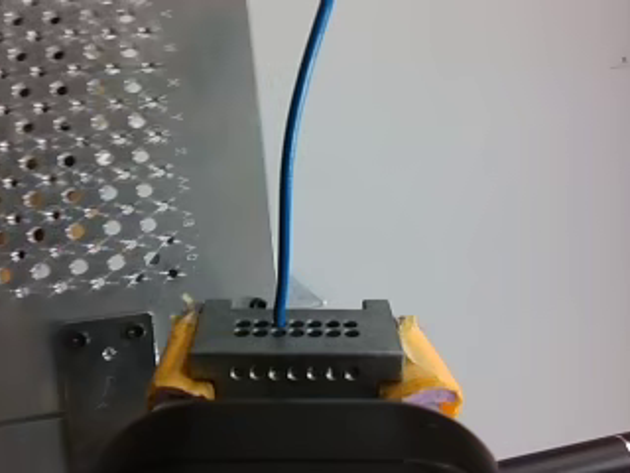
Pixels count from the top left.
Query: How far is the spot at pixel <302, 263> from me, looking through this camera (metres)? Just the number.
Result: 0.38
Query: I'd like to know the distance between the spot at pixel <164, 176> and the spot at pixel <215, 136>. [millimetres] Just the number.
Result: 38
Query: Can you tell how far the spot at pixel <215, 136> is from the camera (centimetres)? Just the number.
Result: 35
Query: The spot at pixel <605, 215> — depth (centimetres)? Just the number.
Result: 44
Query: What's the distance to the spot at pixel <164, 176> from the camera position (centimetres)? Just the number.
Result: 34
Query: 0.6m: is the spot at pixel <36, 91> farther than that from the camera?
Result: No.
